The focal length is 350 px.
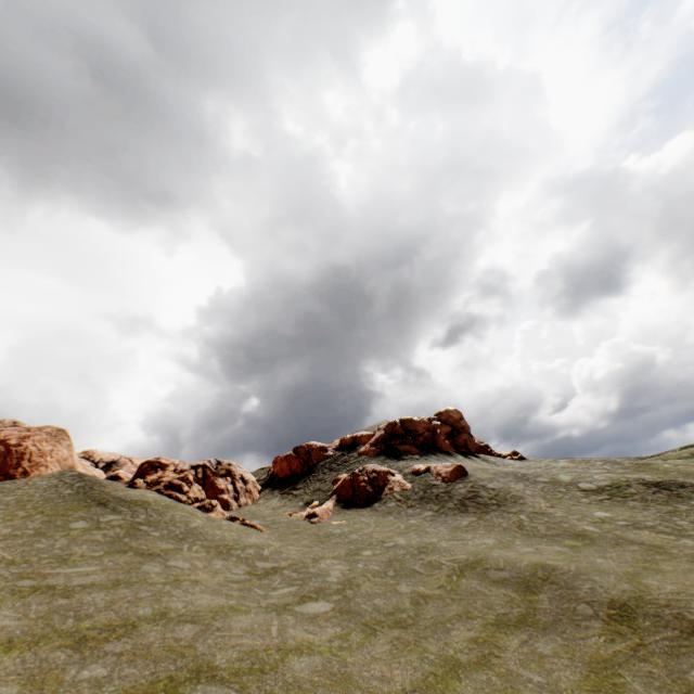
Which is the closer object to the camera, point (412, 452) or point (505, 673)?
point (505, 673)

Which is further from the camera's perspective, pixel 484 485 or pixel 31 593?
pixel 484 485

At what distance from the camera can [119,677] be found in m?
8.47

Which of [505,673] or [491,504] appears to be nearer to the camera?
[505,673]

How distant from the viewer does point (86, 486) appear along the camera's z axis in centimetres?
2428

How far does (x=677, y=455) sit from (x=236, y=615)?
64934 mm

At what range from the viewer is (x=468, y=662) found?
408 inches

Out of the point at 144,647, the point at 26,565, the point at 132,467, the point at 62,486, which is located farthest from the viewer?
the point at 132,467

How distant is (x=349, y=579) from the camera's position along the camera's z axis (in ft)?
52.9

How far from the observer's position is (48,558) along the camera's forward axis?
563 inches

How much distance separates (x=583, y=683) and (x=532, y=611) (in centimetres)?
370

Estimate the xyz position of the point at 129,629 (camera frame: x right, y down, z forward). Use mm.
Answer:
(-6476, 8414, 10336)

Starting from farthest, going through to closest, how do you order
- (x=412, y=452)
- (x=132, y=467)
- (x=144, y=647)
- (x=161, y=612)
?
1. (x=132, y=467)
2. (x=412, y=452)
3. (x=161, y=612)
4. (x=144, y=647)

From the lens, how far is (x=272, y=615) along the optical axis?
41.3 feet

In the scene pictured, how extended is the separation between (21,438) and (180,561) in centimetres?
2440

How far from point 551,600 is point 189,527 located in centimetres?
1835

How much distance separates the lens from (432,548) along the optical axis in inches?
763

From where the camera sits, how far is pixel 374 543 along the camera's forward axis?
2117cm

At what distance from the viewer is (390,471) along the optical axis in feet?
111

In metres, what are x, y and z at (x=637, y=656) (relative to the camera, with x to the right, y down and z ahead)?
(8.39, 8.96, 10.04)

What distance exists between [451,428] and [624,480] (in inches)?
915

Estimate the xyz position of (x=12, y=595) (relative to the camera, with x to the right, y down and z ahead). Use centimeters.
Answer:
(-1085, 807, 1126)

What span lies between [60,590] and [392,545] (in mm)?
15482
